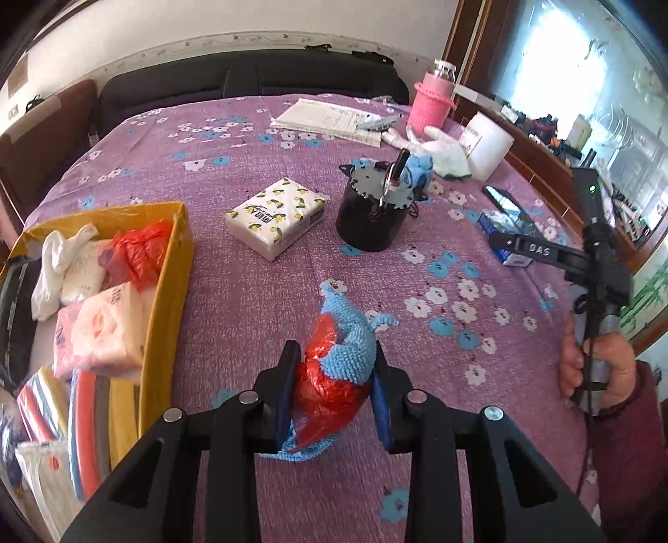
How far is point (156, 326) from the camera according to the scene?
0.11 metres

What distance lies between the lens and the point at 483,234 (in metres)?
0.28

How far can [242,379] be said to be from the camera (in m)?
0.14

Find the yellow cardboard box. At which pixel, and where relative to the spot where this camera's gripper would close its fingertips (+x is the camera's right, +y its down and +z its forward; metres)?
[169,301], offset (-0.098, -0.022, 0.002)

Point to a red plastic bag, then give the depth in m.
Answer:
(330, 393), 0.088 m

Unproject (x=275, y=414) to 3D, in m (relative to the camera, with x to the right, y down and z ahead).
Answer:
(-0.018, 0.042, 0.071)

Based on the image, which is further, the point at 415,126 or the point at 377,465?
the point at 415,126

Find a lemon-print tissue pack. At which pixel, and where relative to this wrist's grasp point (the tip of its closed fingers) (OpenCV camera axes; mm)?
(276,217), offset (-44, -84, 65)

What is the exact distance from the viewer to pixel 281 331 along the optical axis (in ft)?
0.54

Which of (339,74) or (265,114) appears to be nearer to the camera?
(265,114)

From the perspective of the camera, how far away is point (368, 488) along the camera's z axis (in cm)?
11.1

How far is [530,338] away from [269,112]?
21.82 inches

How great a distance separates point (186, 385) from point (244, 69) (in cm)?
147.9

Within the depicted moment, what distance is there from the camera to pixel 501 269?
0.813 ft

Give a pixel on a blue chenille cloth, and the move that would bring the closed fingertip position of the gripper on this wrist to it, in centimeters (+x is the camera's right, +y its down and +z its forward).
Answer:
(353,349), offset (0.8, -0.8, -3.4)

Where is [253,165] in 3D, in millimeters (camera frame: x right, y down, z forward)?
(-96, -139, 277)

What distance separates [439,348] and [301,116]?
44.7 centimetres

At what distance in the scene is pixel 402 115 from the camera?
50.1cm

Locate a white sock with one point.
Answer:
(54, 267)

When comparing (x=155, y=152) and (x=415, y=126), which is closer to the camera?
(x=155, y=152)

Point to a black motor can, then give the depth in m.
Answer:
(372, 213), 0.194 m

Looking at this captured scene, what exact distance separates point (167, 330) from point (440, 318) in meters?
0.19

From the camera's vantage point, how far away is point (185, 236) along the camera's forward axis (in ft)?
0.54
